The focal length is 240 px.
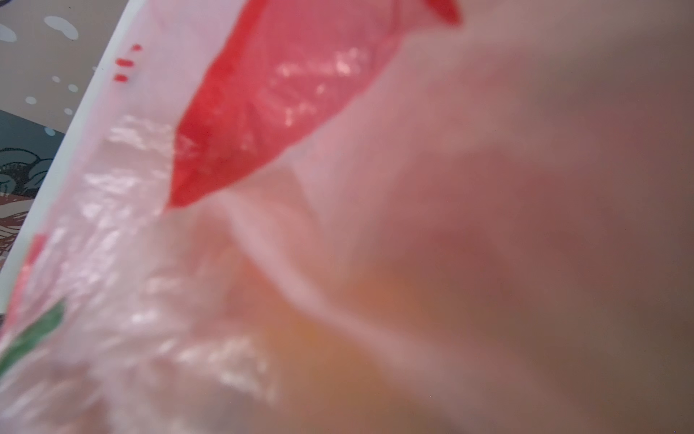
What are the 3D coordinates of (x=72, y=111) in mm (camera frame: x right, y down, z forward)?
(-365, -127, 324)

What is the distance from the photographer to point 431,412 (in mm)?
63

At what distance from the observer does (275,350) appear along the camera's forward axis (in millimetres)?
142

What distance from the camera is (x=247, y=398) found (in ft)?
0.462

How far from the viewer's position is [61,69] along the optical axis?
304 millimetres

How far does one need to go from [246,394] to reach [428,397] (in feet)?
0.402

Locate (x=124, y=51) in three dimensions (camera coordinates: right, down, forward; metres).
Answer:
(-0.245, -0.167, 0.268)

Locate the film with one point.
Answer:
(375,188)

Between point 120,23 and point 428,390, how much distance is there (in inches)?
17.22

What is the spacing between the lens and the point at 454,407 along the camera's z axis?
114 millimetres

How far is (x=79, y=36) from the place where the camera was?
0.309m

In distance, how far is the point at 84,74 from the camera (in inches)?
12.71

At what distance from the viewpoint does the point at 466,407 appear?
0.373ft

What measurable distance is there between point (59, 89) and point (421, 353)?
0.491m
